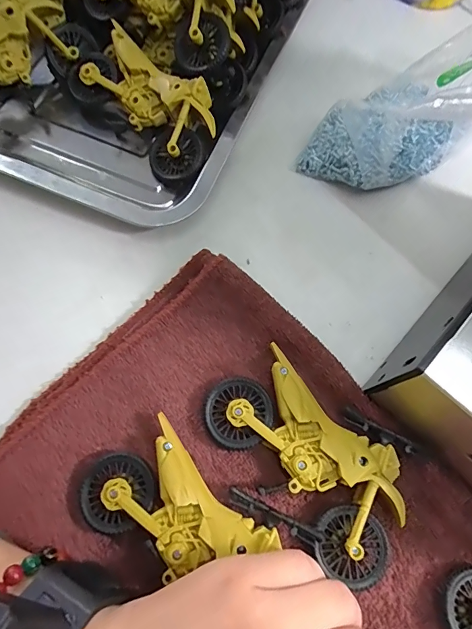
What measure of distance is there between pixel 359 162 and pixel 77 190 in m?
0.186

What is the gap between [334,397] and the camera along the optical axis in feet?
0.726

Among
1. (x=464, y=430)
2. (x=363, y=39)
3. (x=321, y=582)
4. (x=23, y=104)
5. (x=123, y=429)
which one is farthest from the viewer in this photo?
(x=363, y=39)

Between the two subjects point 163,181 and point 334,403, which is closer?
point 334,403

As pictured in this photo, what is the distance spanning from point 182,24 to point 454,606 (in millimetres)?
374

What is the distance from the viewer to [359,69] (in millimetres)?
320

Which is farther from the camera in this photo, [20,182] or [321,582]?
[20,182]

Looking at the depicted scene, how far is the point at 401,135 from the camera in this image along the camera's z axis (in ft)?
0.909

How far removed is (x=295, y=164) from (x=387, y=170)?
0.063 metres

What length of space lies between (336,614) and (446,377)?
0.105 meters

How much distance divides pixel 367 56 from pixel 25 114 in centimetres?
27.4

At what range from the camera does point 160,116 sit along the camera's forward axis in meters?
0.268

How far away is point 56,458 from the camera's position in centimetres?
20.9

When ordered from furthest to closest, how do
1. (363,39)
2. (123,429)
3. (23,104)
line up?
(363,39) > (23,104) > (123,429)

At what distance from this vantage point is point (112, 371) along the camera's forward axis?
224 millimetres

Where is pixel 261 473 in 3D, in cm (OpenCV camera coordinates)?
(1.4, 8.6, 21.4)

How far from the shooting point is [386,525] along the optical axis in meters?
0.209

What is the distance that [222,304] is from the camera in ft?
0.786

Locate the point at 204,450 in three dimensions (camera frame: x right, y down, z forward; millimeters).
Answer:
(-17, 75, 215)

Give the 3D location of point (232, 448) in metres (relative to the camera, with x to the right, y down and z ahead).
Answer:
(-0.002, 0.072, 0.210)

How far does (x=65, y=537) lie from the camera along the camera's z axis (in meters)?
0.199

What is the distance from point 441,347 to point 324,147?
16.9cm

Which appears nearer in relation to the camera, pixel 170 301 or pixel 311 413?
pixel 311 413
